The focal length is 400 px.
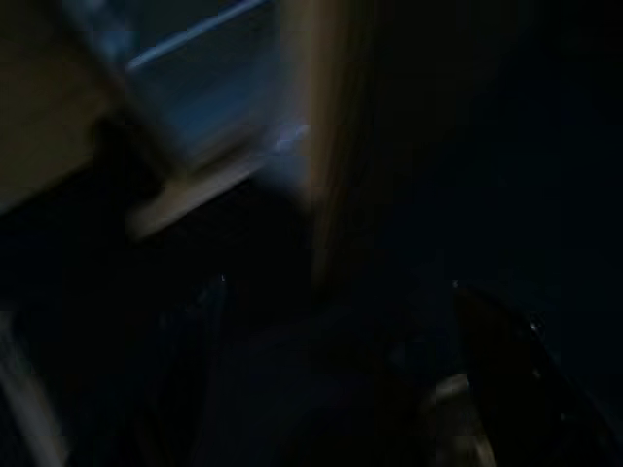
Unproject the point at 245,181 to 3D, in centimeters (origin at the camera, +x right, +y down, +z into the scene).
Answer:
(-16.0, -11.8, 92.5)

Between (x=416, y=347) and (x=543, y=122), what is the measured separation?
63.3 cm

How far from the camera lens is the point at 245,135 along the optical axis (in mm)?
898

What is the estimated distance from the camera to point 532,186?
0.92 meters

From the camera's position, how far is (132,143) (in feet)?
3.00

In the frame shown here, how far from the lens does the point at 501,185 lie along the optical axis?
0.92 meters

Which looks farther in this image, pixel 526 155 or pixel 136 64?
pixel 526 155

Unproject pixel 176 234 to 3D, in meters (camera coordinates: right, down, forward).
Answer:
(-0.310, 0.006, 0.893)

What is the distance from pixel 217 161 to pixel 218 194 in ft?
0.25

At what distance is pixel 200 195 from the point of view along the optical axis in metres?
0.92

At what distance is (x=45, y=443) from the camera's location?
0.78 metres

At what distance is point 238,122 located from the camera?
868 millimetres

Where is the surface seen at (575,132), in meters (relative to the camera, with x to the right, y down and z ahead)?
(0.630, -0.240, 0.952)

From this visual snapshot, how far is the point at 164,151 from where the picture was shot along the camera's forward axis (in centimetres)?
81.8

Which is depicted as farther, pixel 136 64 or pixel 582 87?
pixel 582 87

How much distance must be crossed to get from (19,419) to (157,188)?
541 millimetres

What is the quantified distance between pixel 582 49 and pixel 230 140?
2.868ft

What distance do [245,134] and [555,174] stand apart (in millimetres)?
722

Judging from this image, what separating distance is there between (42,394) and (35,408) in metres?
0.03

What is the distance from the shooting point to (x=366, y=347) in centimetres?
81.6
